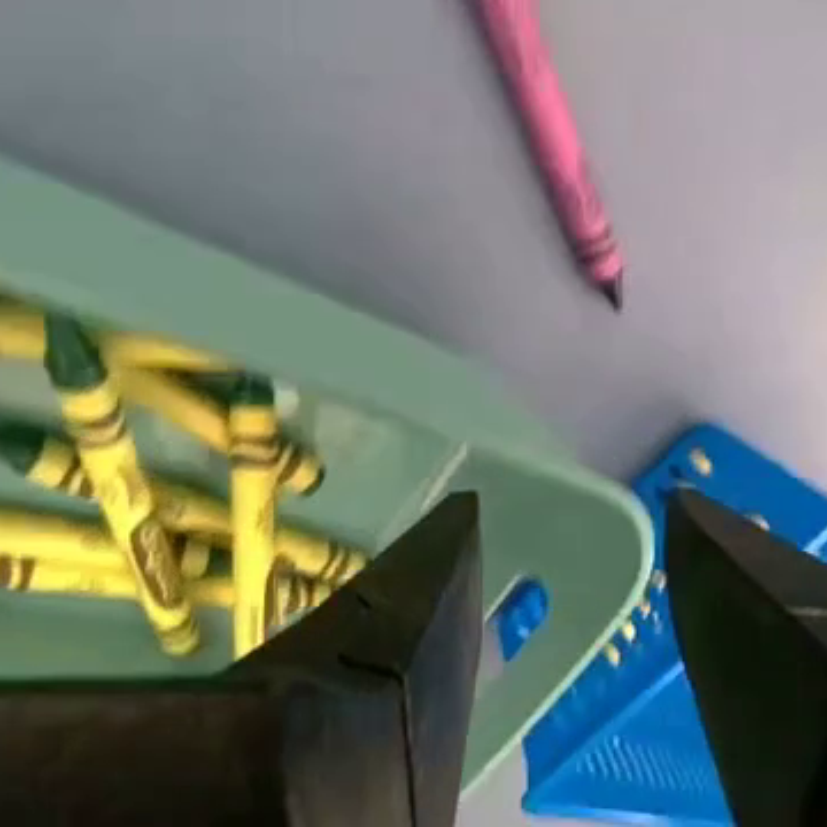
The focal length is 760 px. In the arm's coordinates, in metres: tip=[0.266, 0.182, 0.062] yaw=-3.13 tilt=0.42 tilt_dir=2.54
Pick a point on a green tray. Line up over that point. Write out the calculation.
Green tray: pixel (527, 492)
Where the gripper would land: (442, 327)
Gap right in the image ≈ 0.010 m
Gap up in the image ≈ -0.026 m
Image right, in the arm's axes = (cos(yaw), sin(yaw)) = (cos(-3.13), sin(-3.13)) = (-1.000, -0.012)
Image up, in the arm's axes = (-sin(yaw), cos(yaw)) = (0.012, -1.000)
Move = gap right × image right + gap up × image up = 0.010 × (-1.000, -0.012) + (-0.026) × (0.012, -1.000) = (-0.010, 0.026) m
Target = tip + move = (0.266, 0.182) + (-0.010, 0.026) = (0.256, 0.208) m
Distance to move = √((-0.010)² + 0.026²) = 0.028 m
Already lined up (within 0.02 m)? 0.028 ≥ 0.02, so no
